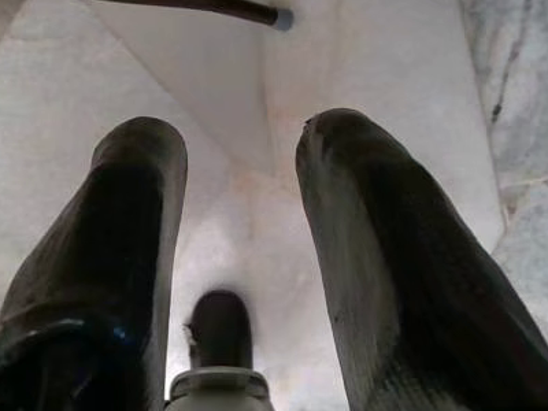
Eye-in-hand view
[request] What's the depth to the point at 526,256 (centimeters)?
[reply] The point at 526,256 sits about 71.6 cm away.
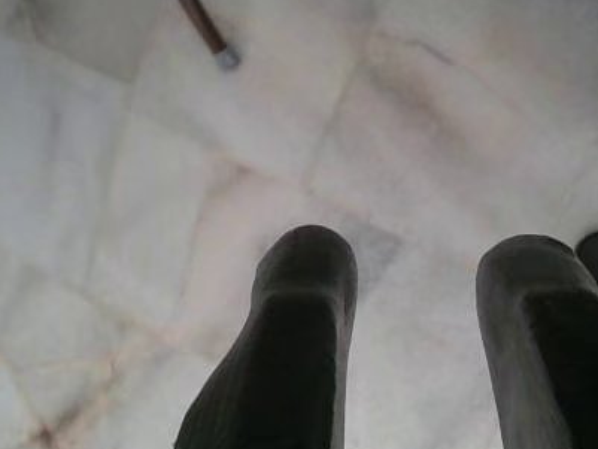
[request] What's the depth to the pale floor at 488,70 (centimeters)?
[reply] The pale floor at 488,70 sits about 61.8 cm away.
